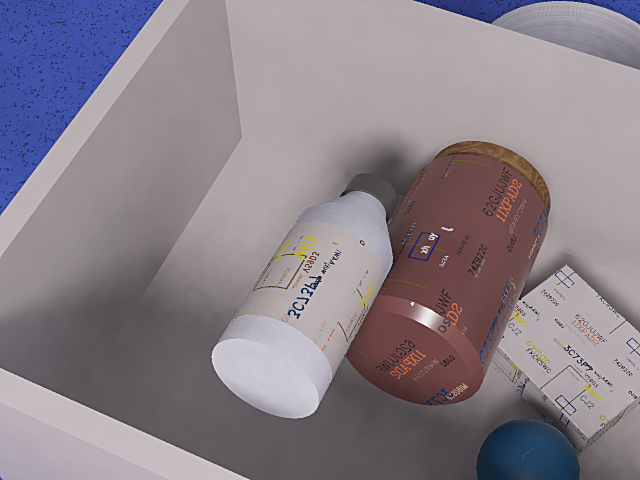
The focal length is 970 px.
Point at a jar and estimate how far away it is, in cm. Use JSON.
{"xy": [453, 274], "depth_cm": 52.2}
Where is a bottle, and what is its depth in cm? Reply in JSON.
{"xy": [310, 301], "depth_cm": 45.6}
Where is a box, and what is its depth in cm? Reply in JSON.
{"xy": [571, 358], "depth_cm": 58.2}
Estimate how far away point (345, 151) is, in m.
0.670
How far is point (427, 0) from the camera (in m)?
0.789
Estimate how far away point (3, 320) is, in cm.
48.5
